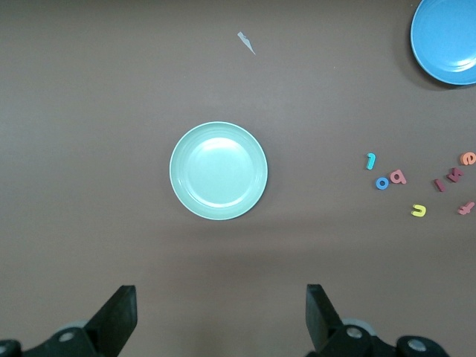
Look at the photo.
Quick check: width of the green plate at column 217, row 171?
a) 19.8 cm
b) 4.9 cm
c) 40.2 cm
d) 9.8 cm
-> a) 19.8 cm
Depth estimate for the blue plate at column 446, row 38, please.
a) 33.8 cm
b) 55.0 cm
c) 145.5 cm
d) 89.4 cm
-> b) 55.0 cm
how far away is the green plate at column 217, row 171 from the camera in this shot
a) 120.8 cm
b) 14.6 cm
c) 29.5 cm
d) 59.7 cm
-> d) 59.7 cm
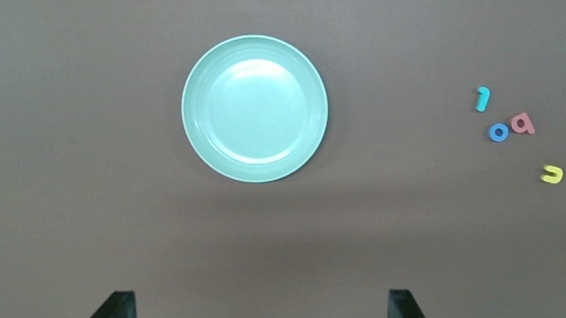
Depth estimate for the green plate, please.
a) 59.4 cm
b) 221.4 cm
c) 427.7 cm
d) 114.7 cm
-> a) 59.4 cm
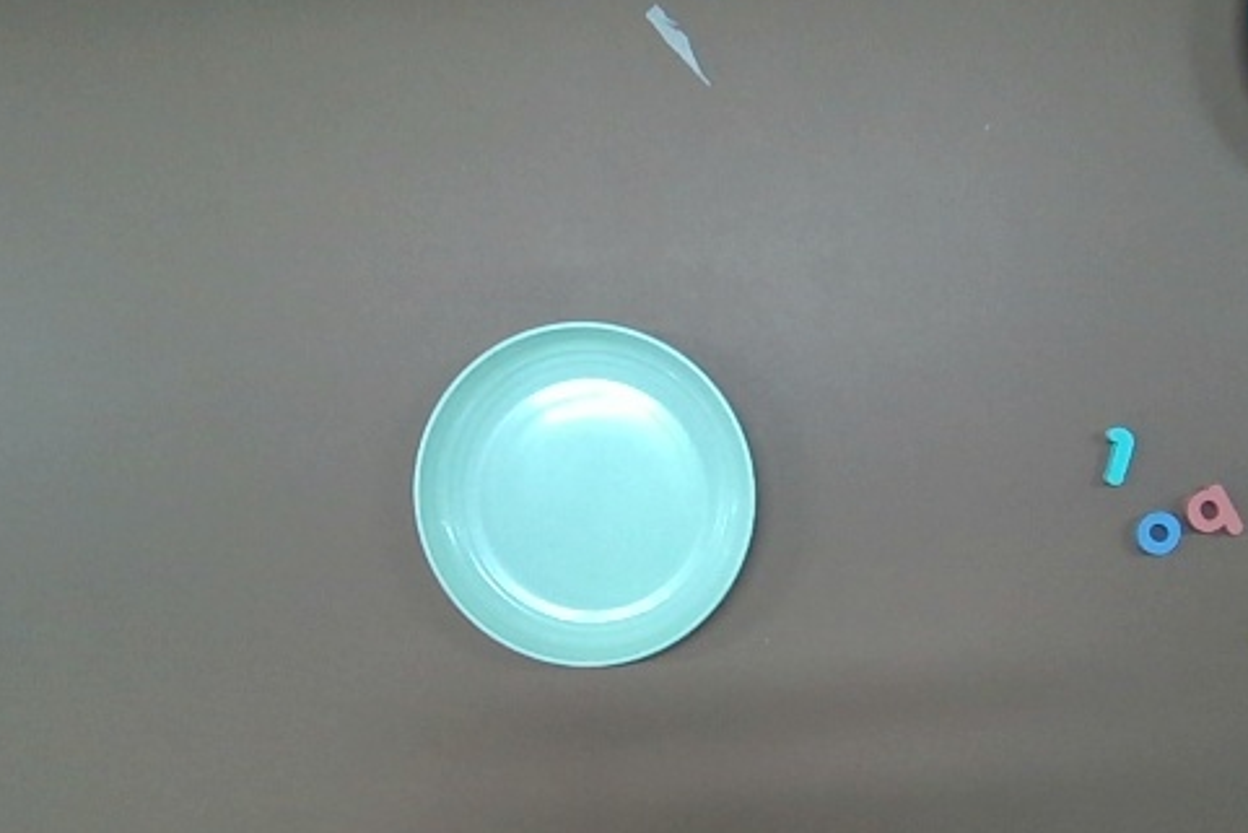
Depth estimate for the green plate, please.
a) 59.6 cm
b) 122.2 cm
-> a) 59.6 cm
